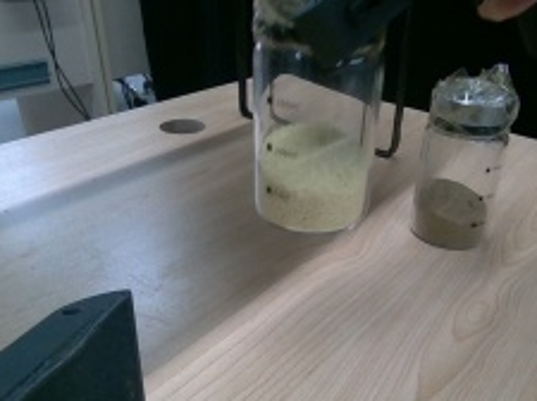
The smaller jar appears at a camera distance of 466 millimeters.
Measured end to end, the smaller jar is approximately 161 millimeters.
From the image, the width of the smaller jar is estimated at 71 millimeters.
